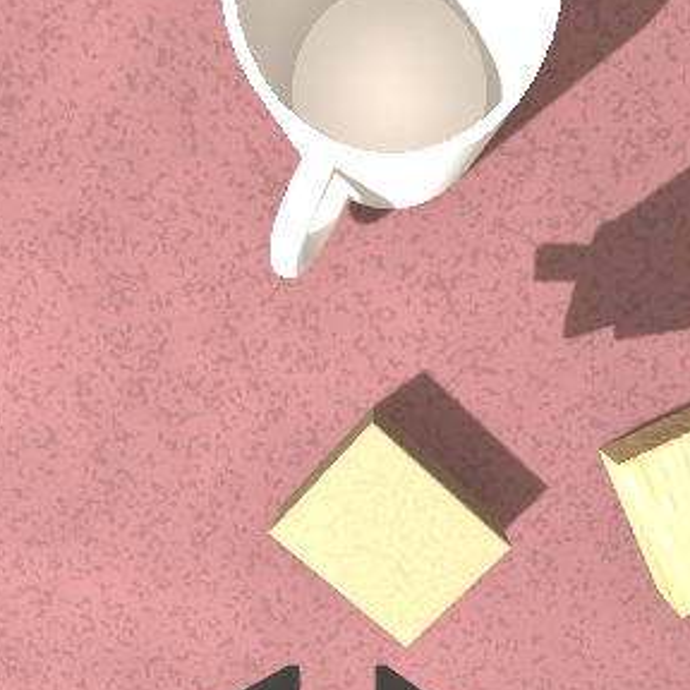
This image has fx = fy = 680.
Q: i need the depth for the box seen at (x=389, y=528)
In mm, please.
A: Around 276 millimetres
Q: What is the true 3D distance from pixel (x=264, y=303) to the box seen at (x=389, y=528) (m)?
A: Around 0.113 metres
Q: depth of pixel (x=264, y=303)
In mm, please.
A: Around 309 millimetres
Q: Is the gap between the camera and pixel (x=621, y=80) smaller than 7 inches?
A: No
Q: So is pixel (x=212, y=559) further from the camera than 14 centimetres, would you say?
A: Yes
